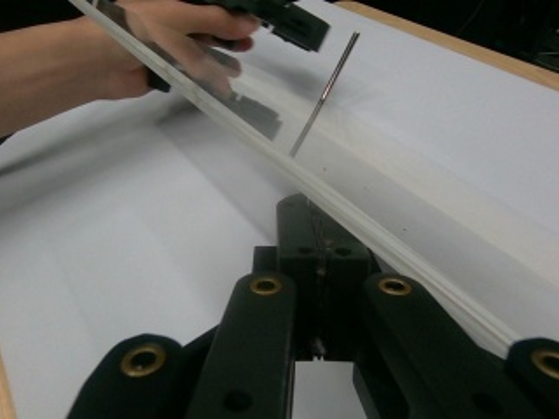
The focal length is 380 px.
Prompt: What depth does the camera see the spot at (535, 322) at? Roughly is fine. Say it as you would aloud.
Response: twenty-one centimetres

Prompt: I'd like the distance from the camera to the spot at (379, 180). Roughly is fine. Say it as you would aloud.
Response: twenty-nine centimetres

Prompt: Work out how far the spot at (37, 58) is from the spot at (200, 355). Roughly is fine. Say it as you would aloud.
Response: twenty-eight centimetres

Prompt: the spot at (381, 320) further from lens than the spot at (154, 138)
Reply YES or NO.
Response: NO

Prompt: For this image, determine the depth of the spot at (37, 58). Roughly is fine. Say it as you would aloud.
Response: twenty-six centimetres

Prompt: Looking at this photo, what's the depth of the spot at (200, 355)? Roughly is fine. Say it as you would aloud.
Response: six centimetres

